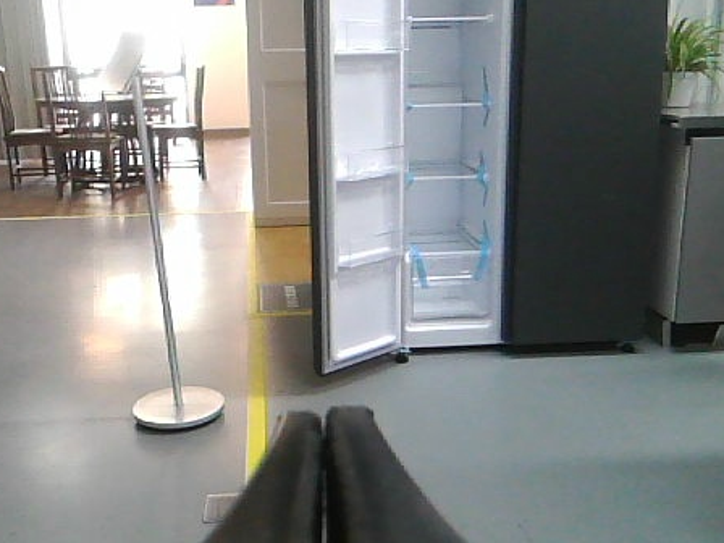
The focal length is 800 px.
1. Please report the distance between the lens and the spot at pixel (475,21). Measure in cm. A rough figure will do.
286 cm.
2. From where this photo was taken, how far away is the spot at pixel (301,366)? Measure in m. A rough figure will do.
2.73 m.
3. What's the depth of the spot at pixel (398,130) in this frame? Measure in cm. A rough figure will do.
252 cm.
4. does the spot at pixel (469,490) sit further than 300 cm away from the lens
No.
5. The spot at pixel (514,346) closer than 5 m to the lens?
Yes.
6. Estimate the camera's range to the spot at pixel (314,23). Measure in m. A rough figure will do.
2.25 m.
